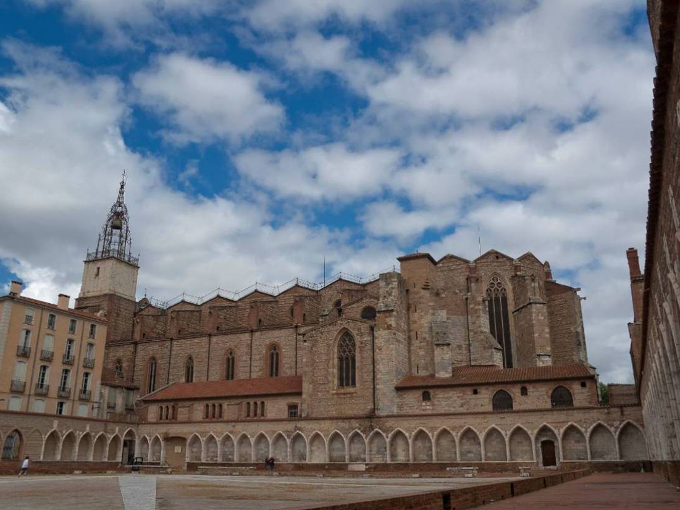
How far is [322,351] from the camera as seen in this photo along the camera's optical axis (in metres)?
42.6

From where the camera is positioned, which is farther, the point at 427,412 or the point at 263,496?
the point at 427,412

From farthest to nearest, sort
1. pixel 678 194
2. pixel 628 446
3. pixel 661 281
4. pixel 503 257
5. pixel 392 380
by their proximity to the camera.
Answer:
pixel 503 257
pixel 392 380
pixel 628 446
pixel 661 281
pixel 678 194

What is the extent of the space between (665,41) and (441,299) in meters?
37.8

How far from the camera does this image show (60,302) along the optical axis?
47.7m

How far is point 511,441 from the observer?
3528 centimetres

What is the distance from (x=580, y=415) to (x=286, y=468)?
61.8ft

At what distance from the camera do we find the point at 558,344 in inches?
1678

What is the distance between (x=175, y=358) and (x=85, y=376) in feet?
29.8

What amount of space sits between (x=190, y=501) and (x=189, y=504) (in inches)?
41.3

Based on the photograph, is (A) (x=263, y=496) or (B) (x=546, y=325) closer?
(A) (x=263, y=496)

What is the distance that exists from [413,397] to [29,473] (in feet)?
73.8

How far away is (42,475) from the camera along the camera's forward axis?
30.9 m

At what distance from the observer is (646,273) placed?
16.5 meters

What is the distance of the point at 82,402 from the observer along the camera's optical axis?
4583 centimetres

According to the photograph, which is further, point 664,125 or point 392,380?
point 392,380

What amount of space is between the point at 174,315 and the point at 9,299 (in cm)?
1786

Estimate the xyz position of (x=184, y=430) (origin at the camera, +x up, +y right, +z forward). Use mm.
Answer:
(-13305, -11739, 45270)

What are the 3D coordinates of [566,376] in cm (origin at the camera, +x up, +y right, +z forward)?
(-703, 1306, 3472)

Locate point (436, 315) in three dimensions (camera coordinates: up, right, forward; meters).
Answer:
(-4.50, 7.16, 44.40)

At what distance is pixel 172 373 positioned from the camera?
5364 centimetres

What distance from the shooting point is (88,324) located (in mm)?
47266

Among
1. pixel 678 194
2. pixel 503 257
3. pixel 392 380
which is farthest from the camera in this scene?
pixel 503 257
